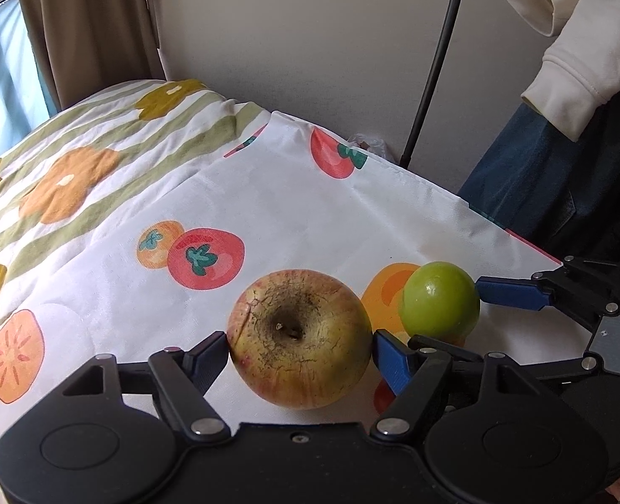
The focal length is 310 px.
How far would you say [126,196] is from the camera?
53.4cm

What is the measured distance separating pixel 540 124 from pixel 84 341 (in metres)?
0.46

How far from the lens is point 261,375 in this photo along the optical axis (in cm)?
12.5

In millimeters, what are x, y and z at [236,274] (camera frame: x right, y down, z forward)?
(-53, 16, 223)

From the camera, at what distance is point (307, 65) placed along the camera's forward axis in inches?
29.42

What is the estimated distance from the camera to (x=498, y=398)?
0.207 feet

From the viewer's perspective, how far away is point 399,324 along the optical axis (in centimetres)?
20.4

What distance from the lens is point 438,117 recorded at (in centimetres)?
63.7

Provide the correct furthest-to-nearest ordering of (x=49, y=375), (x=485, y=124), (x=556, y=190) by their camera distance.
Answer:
(x=485, y=124), (x=556, y=190), (x=49, y=375)

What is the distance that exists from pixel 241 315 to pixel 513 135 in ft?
1.29

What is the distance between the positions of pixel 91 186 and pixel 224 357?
2.085 ft

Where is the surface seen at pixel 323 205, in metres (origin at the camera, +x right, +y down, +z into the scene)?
(0.012, -0.040, 0.270)

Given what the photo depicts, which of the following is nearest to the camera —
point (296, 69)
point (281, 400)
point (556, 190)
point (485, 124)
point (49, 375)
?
point (281, 400)

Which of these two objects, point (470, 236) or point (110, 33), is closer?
point (470, 236)

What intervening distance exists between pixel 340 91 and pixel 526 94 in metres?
0.62

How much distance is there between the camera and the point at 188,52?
95.8 cm

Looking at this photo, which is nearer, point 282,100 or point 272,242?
point 272,242

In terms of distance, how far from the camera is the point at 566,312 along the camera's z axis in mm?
129

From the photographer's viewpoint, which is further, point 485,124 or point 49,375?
point 485,124

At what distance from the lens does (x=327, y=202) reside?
0.27 m

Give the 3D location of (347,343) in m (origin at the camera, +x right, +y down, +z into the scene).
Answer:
(0.016, 0.038, 0.129)

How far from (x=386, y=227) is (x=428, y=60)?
1.749 feet

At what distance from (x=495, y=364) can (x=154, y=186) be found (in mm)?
607
